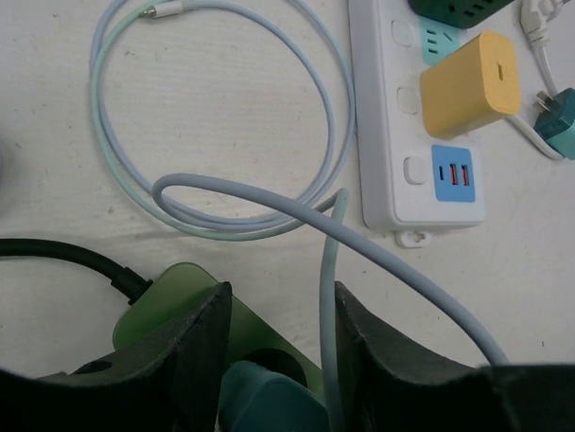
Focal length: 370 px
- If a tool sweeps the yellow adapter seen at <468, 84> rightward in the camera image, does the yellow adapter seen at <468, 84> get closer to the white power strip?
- No.
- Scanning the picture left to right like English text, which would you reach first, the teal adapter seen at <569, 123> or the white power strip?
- The white power strip.
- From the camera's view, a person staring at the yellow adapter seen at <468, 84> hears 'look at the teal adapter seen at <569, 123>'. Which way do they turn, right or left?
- Right.
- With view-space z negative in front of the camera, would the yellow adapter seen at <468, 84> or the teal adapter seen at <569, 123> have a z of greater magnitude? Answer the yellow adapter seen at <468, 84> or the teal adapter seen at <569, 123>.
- The teal adapter.
